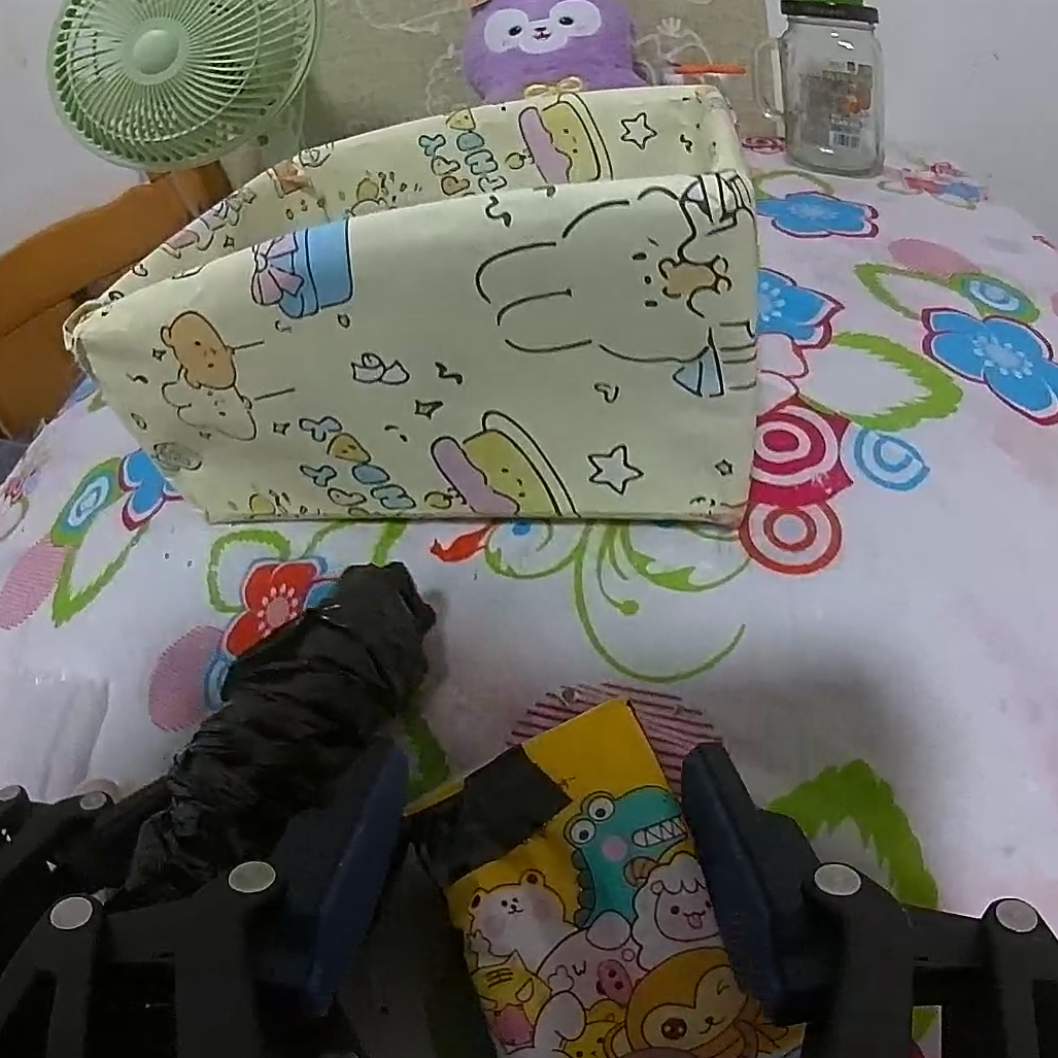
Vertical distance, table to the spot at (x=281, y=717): 4 centimeters
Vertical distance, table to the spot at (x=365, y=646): 4 centimeters
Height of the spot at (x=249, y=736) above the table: 4 centimeters
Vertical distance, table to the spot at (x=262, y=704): 4 centimeters
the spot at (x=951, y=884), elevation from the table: 0 centimeters
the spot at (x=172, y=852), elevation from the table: 4 centimeters
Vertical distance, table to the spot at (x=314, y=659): 4 centimeters
